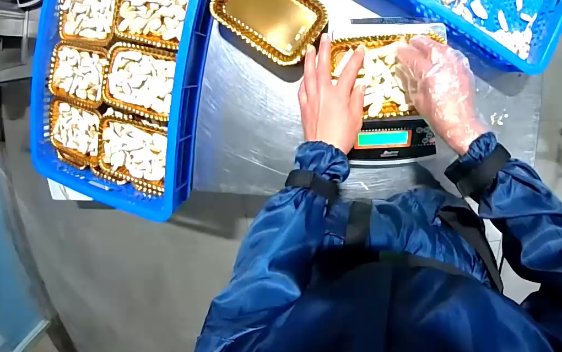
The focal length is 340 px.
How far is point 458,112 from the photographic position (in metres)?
0.368

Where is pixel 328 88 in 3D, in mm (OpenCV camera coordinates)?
(62, -116, 437)

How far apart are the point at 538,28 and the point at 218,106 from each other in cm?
63.6

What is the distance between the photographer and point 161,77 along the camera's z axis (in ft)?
1.943

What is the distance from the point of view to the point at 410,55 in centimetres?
41.3

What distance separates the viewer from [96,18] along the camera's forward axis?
577 mm

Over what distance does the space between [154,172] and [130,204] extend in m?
0.096

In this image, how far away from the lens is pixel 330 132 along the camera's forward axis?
0.429 meters

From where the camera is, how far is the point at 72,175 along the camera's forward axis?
67.8 cm

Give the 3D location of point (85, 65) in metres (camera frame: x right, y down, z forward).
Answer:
(-0.432, -0.203, 0.612)

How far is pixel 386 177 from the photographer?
630 mm

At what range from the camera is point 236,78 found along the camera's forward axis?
607 mm

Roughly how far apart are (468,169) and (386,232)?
5.44 inches

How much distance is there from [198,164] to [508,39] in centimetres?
66.0

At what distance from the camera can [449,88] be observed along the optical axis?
36.6 centimetres

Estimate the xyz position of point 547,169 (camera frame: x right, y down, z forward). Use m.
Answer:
(1.215, 0.019, 1.219)
